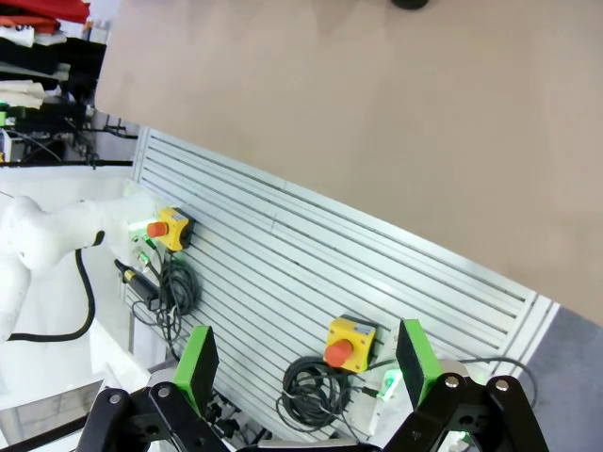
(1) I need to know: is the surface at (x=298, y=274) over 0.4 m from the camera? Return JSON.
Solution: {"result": true}
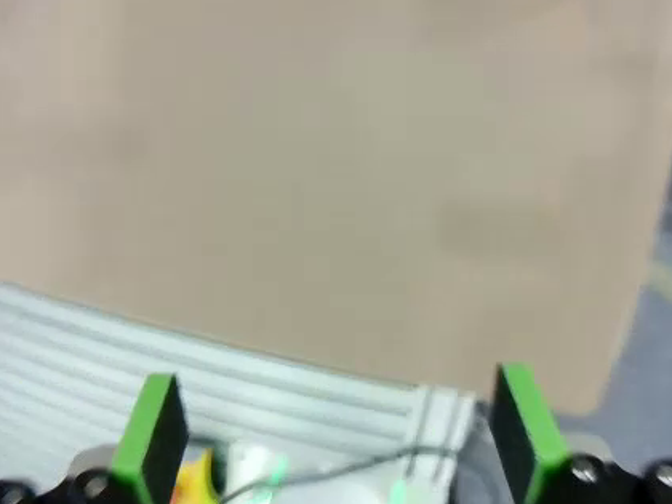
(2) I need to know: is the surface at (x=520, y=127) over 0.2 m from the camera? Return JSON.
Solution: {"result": true}
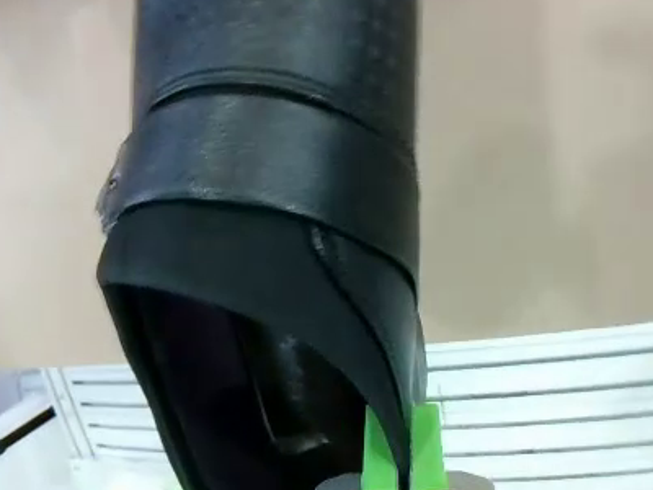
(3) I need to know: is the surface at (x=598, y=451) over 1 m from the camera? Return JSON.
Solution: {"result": false}
